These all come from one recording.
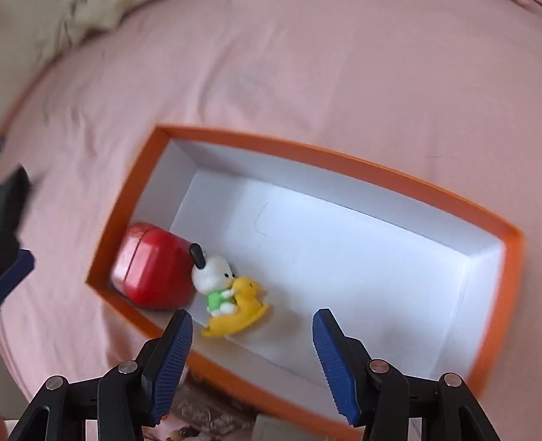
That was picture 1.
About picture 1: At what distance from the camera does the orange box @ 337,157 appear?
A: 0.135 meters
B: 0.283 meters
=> A
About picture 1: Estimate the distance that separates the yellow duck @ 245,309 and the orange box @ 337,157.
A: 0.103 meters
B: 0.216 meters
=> A
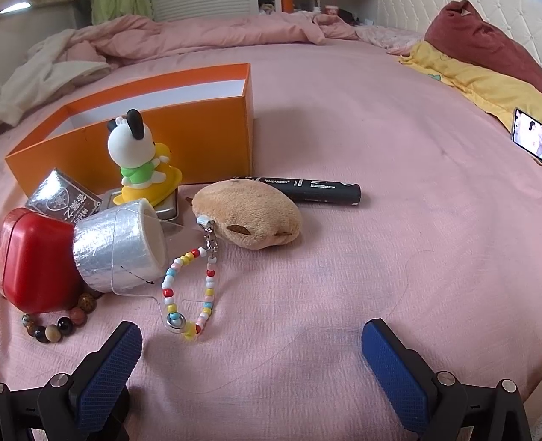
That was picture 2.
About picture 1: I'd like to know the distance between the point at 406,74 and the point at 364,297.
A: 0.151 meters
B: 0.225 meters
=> B
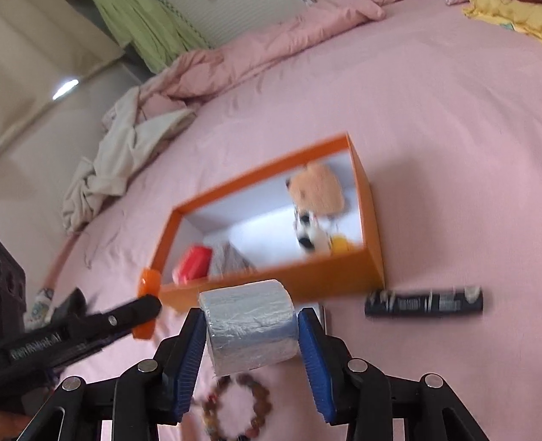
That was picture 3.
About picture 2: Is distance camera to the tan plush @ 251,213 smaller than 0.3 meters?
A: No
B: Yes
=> B
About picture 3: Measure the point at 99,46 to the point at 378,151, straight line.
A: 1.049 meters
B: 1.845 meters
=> B
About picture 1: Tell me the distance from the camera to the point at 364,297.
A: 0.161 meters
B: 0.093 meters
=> A
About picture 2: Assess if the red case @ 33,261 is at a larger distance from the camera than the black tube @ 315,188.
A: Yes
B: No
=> B
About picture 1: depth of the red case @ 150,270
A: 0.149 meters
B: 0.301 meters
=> A
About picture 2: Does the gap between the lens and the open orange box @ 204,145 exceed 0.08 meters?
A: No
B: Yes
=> B
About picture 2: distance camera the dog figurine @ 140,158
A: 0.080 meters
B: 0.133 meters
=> B
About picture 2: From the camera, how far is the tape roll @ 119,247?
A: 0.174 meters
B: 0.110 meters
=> B
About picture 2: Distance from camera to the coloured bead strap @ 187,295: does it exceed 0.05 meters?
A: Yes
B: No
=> A
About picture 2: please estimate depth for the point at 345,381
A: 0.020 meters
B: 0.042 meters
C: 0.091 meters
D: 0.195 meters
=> C
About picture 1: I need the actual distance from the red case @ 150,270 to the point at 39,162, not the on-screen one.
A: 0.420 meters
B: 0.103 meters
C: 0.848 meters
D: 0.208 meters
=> A
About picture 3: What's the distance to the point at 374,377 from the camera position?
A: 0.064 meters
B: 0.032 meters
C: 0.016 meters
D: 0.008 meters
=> A
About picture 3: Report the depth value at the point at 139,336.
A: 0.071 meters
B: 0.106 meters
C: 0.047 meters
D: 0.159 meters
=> D
